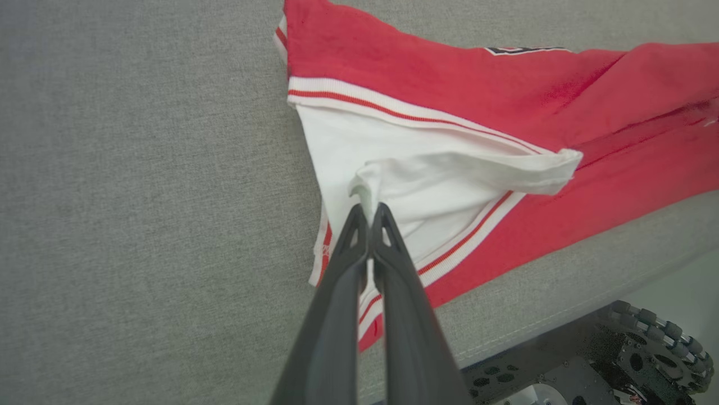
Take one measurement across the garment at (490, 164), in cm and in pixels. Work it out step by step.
Physical size ≈ 17.5 cm
Endpoints: (477, 285), (503, 47)
Size in pixels = √((503 - 477)² + (285 - 47)²) = 239 px
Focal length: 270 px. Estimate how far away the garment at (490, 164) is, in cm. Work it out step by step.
Depth = focal length × physical size / size in pixels = 270 × 17.5 / 239 = 19.8 cm
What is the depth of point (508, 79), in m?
0.194
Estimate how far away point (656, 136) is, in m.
0.225
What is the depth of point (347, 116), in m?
0.158
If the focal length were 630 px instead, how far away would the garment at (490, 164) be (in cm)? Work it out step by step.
Depth = focal length × physical size / size in pixels = 630 × 17.5 / 239 = 46.1 cm
